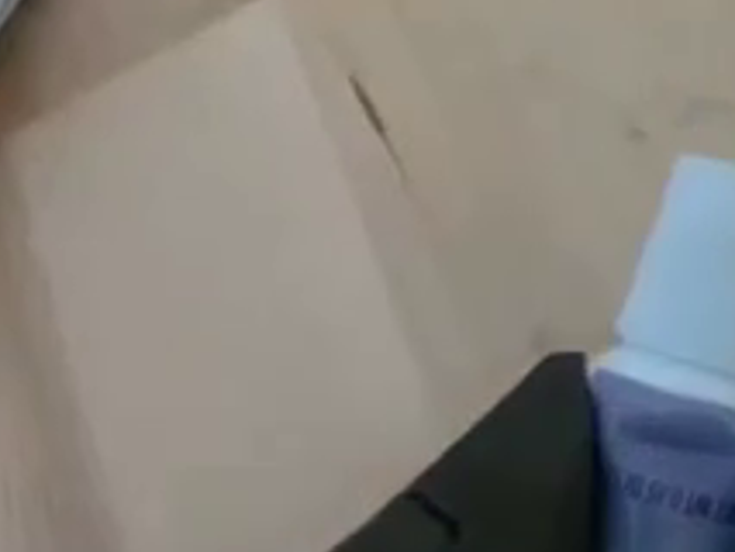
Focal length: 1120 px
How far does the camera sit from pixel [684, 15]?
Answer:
112 mm.
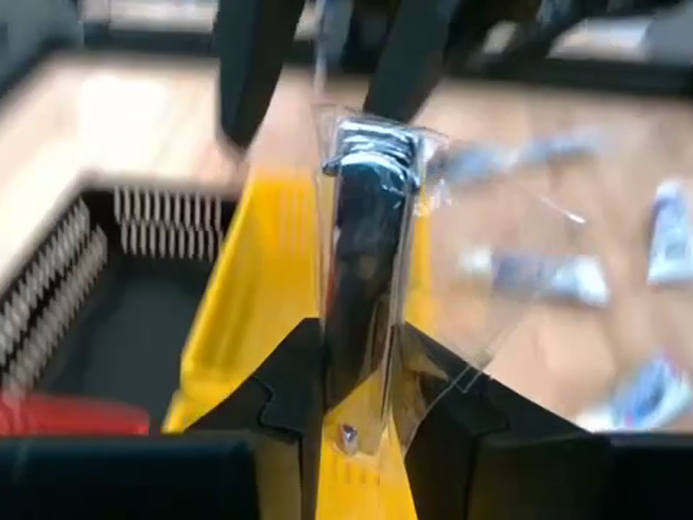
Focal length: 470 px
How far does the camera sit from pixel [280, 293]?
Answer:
306 mm.
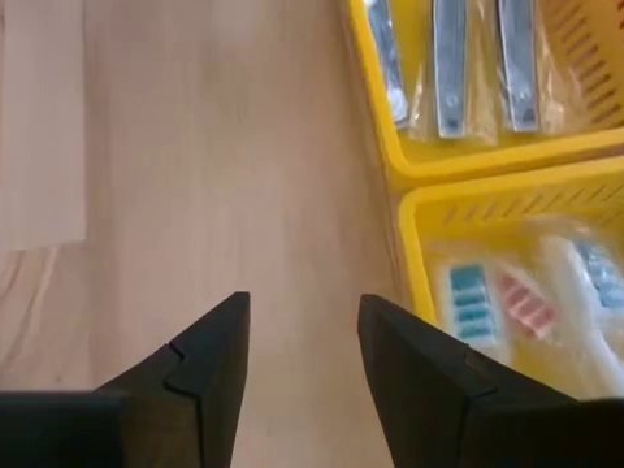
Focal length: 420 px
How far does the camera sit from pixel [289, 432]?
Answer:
172 mm.
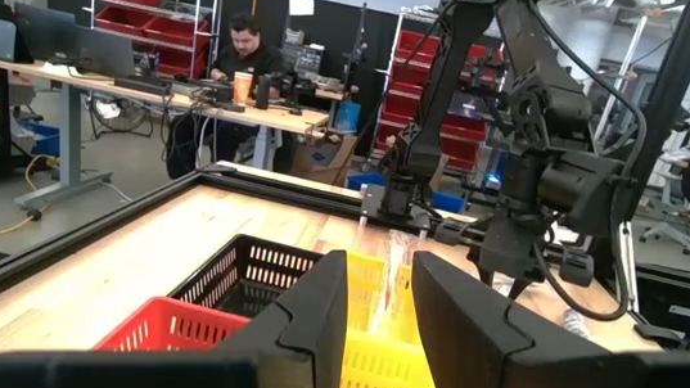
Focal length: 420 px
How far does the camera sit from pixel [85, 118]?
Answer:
3877 mm.
